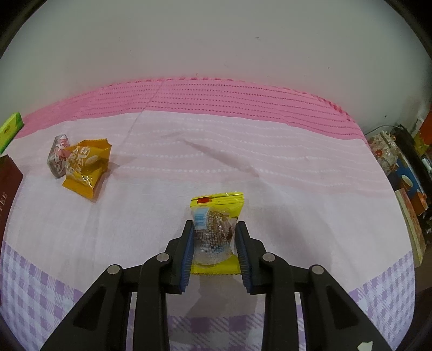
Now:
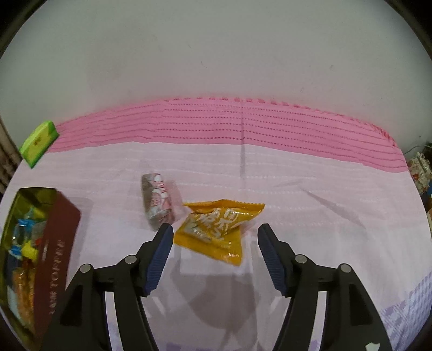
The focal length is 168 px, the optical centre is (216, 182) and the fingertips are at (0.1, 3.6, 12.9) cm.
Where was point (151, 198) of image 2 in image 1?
[53, 150]
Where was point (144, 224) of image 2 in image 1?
[53, 176]
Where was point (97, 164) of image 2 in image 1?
[41, 141]
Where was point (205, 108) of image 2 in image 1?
[129, 89]
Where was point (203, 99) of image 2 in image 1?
[131, 83]
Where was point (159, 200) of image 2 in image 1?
[56, 150]
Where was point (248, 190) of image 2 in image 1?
[126, 144]
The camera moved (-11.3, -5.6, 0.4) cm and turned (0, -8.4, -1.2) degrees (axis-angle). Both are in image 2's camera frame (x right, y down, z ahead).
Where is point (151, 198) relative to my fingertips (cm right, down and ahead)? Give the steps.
In image 1: (53, 150)
Lens distortion: too large to triangulate
Depth by eye ~ 13.6 cm
Right of the camera ~ -5.5 cm
Down from the camera ~ 1.4 cm
From the fingertips = (right, down, depth) - fingertips = (-5.5, 1.4, 13.6) - (0.1, 3.6, 12.9) = (-5.6, -2.2, 0.7) cm
Is that point where the fingertips would close? no
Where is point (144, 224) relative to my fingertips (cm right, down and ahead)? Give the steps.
In image 1: (53, 176)
Lens distortion: too large to triangulate
Depth by eye ~ 16.1 cm
Right of the camera ~ -7.6 cm
Down from the camera ~ 4.4 cm
From the fingertips = (right, down, depth) - fingertips = (-7.6, 4.4, 16.1) - (0.1, 3.6, 12.9) = (-7.7, 0.8, 3.2) cm
Is that point where the fingertips would close? no
